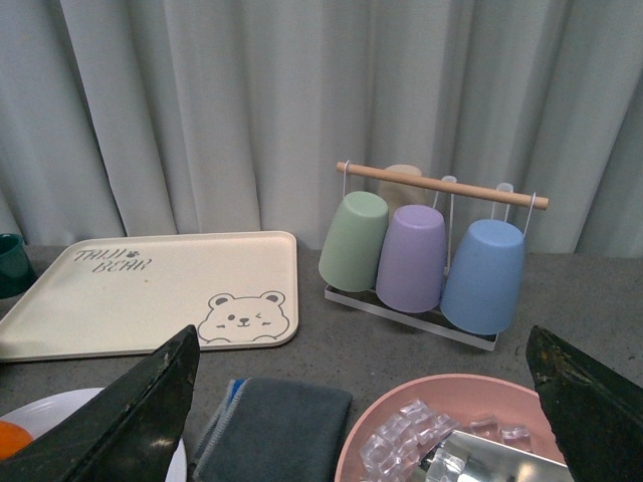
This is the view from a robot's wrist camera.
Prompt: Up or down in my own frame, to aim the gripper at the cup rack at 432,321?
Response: Down

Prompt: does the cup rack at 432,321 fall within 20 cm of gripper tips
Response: Nope

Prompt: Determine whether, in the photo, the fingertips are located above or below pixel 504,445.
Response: Above

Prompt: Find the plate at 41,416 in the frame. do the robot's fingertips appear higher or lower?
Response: Higher

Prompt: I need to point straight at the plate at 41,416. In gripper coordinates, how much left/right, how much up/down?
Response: Left by 27.4 cm, down by 25.8 cm

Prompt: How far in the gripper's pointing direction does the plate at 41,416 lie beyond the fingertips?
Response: 16.7 cm

